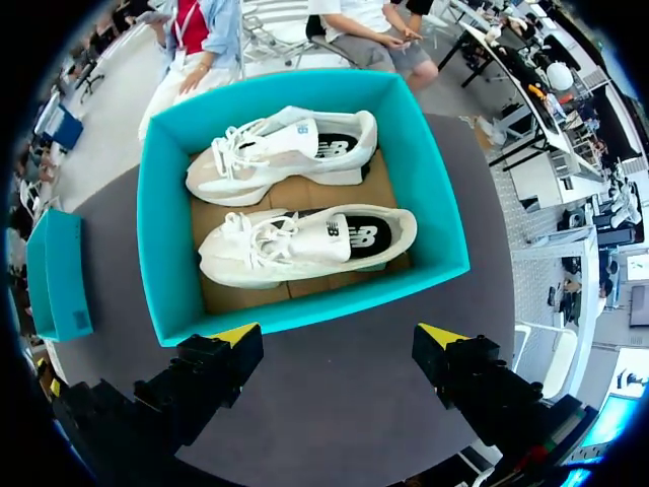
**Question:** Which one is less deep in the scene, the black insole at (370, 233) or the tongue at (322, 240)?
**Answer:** tongue

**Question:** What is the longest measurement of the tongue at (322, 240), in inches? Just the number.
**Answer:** 2.5

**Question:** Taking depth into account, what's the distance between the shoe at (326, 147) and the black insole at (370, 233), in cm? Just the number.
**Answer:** 14.6

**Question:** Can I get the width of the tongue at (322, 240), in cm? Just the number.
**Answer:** 4.1

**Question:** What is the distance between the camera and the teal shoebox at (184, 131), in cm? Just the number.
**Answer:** 22.4

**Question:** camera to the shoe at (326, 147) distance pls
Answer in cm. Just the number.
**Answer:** 29.6

